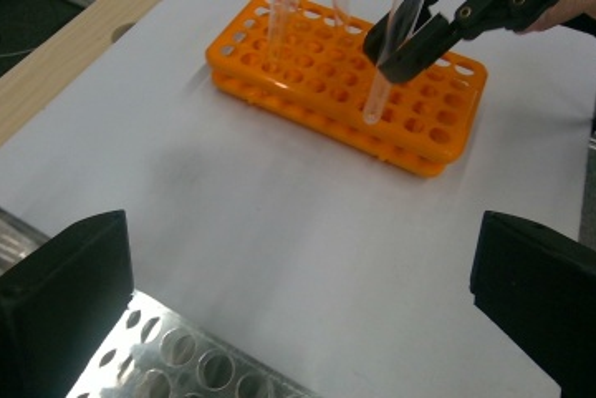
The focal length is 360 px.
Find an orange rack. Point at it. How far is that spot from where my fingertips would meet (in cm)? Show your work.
Where the fingertips would meet: pixel (300, 219), depth: about 11.2 cm
Orange rack: pixel (331, 78), depth: about 32.2 cm
Ahead = object depth - fingertip depth = 32.2 - 11.2 = 21.0 cm
Right of the fingertips: about 4.8 cm
Down from the fingertips: about -11.4 cm
Total distance = sqrt(ahead^2 + right^2 + down^2) = sqrt(21.0^2 + 4.8^2 + (-11.4)^2) = 24.4 cm
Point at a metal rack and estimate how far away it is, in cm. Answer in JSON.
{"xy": [191, 355], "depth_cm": 19.0}
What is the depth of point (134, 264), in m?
0.286
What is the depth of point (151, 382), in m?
0.183
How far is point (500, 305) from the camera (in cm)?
8.2
